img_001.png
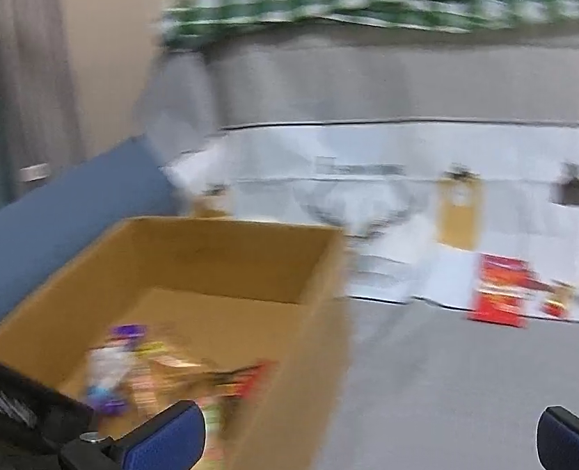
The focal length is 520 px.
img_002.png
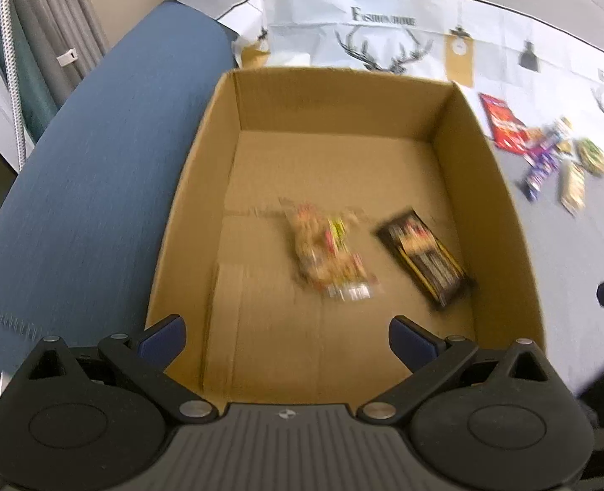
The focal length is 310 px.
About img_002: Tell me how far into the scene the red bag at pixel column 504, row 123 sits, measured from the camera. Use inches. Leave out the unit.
17.2
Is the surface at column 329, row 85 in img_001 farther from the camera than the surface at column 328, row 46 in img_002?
yes
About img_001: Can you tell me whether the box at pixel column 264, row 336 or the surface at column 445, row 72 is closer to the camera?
box at pixel column 264, row 336
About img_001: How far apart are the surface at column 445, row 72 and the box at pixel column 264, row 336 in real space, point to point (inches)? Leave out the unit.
18.2
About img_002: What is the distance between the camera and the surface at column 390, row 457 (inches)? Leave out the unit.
1.8
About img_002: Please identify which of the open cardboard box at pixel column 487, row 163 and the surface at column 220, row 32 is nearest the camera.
open cardboard box at pixel column 487, row 163
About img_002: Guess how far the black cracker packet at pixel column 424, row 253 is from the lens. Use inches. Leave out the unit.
11.4
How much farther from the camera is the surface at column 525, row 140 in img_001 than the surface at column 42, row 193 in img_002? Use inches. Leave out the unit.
19.2
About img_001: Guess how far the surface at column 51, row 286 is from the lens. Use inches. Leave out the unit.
19.5
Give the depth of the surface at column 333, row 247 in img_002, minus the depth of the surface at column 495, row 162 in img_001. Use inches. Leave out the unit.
-16.5
